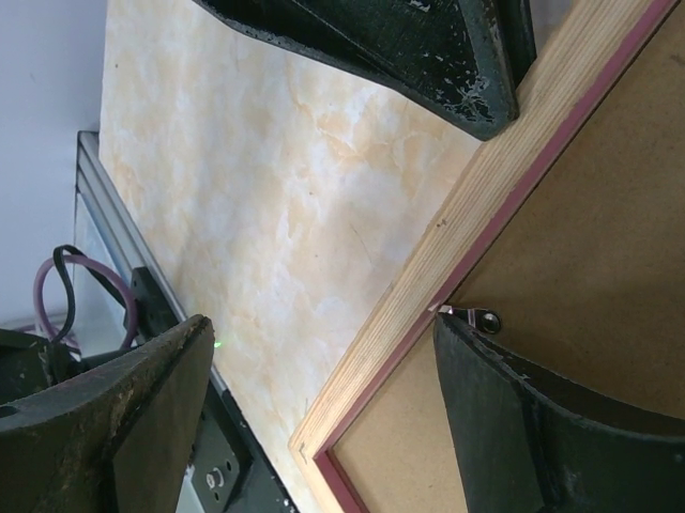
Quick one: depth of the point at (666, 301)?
104 mm

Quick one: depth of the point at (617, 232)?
110 mm

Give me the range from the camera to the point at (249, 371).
279 mm

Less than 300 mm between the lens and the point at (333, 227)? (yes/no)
Yes

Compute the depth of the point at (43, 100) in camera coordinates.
460 mm

